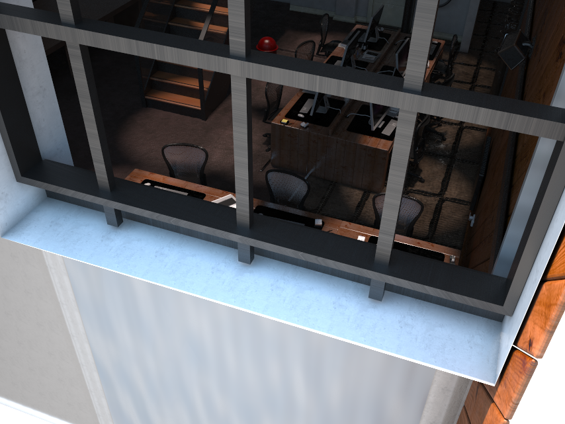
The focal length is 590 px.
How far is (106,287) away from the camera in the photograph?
387 centimetres

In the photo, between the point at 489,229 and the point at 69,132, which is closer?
the point at 489,229

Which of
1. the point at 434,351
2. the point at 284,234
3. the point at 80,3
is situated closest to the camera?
the point at 434,351

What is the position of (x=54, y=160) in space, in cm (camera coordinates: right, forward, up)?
(-119, 310, 27)

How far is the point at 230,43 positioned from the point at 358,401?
2.44 meters

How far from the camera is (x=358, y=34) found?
31.7 ft

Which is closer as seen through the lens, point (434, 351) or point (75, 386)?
point (434, 351)

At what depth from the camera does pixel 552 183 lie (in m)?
1.87

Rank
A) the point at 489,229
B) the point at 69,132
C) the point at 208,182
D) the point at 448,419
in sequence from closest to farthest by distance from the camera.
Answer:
the point at 448,419 < the point at 489,229 < the point at 208,182 < the point at 69,132

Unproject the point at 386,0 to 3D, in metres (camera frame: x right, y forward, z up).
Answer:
(2.31, 13.02, 4.69)

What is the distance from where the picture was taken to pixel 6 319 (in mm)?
4629

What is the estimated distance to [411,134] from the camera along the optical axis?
2013 millimetres

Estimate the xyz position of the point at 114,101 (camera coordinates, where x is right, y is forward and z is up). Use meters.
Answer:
(-2.91, 10.33, 1.92)

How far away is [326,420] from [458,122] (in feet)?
24.2

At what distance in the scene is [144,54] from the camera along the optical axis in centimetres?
219

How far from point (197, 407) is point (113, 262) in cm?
205

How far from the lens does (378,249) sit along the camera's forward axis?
2.37 m

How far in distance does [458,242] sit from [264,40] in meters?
5.46

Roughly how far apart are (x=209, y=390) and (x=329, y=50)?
327 inches

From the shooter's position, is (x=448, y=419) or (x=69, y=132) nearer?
(x=448, y=419)

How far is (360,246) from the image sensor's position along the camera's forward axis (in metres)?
2.50

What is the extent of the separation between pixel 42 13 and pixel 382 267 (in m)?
1.68

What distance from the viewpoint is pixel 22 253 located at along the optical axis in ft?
13.0
